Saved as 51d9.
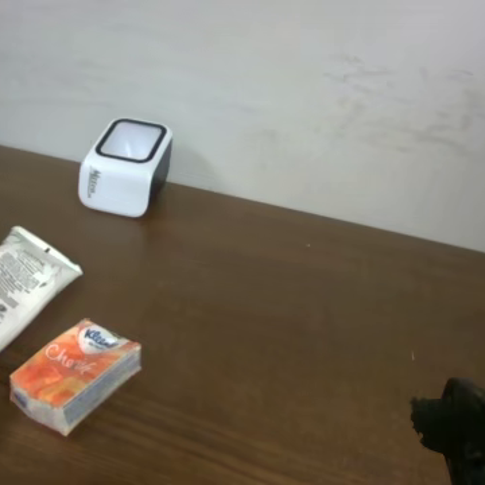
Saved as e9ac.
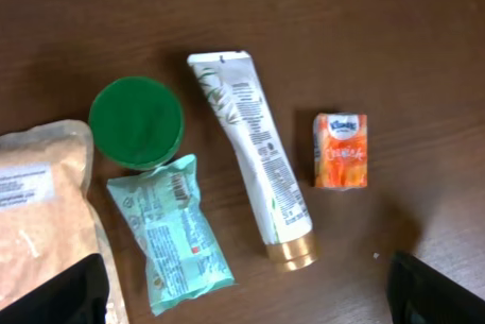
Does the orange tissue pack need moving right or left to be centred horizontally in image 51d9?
right
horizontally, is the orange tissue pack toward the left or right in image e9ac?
right
